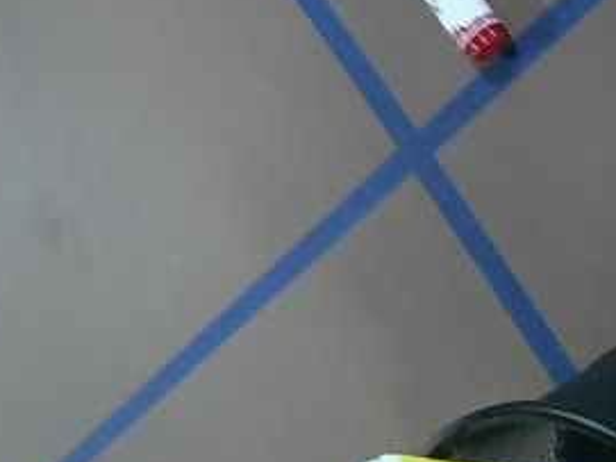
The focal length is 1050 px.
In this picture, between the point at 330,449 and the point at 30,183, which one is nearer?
the point at 330,449

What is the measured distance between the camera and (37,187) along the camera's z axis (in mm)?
491

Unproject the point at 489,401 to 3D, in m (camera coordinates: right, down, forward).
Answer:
(0.063, 0.059, 0.358)

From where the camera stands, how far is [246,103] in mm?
408

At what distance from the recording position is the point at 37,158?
48.9cm

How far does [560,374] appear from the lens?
1.117 feet

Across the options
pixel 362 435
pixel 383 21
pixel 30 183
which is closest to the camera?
pixel 383 21

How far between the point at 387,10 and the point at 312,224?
0.277ft

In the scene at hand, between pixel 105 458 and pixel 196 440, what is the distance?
0.061m

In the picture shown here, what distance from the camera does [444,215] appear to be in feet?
1.181

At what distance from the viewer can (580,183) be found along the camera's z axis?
32.8 cm

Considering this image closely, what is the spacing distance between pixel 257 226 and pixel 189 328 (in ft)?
0.196

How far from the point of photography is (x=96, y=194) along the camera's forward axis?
467 millimetres

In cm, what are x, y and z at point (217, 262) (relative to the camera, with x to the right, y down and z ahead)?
(-3.7, 1.3, 42.8)

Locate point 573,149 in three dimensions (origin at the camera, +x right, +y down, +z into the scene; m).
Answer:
(0.084, -0.026, 0.328)

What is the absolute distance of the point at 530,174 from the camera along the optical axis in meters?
0.338

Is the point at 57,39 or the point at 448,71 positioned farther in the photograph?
the point at 57,39

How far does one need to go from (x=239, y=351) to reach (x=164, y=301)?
0.045 metres

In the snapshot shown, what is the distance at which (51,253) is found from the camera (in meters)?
0.490

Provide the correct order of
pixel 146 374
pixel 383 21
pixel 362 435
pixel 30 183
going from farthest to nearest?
pixel 30 183, pixel 146 374, pixel 362 435, pixel 383 21

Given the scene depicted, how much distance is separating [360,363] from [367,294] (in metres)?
0.027

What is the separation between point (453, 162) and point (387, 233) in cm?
3.8

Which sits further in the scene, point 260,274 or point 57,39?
point 57,39
